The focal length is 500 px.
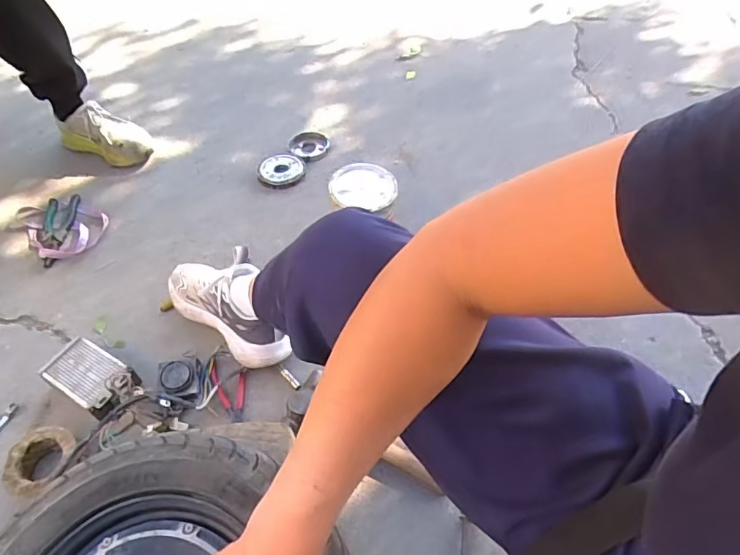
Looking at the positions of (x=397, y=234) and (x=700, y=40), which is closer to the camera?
(x=397, y=234)

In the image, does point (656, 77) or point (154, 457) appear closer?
point (154, 457)

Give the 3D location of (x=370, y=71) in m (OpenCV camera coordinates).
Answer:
(-0.002, -0.562, 1.370)

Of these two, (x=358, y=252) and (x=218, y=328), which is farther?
(x=218, y=328)

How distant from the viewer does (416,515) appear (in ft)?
2.194

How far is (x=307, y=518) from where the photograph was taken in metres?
0.309

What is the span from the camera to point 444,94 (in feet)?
4.244

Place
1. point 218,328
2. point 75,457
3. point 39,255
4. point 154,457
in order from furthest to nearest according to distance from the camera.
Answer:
point 39,255 → point 218,328 → point 75,457 → point 154,457

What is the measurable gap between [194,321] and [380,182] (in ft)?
1.330

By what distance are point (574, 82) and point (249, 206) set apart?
0.882 metres

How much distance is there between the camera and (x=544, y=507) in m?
0.397

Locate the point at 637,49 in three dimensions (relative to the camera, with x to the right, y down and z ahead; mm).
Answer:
(739, -634, 1443)

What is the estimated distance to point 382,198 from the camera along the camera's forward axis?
2.931 feet

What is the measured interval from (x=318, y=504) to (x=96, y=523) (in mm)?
324

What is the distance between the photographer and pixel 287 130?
47.59 inches

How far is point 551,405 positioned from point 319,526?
199mm

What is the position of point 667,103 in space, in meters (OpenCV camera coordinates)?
(0.721, -0.424, 1.270)

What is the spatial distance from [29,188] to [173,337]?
0.563 meters

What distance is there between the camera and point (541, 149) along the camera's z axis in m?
1.193

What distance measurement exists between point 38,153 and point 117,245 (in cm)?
43.4

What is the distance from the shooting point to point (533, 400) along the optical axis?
39.4 centimetres

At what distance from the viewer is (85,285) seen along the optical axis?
0.889 m

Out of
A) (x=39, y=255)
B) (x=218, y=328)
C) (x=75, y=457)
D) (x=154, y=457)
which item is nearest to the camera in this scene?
(x=154, y=457)
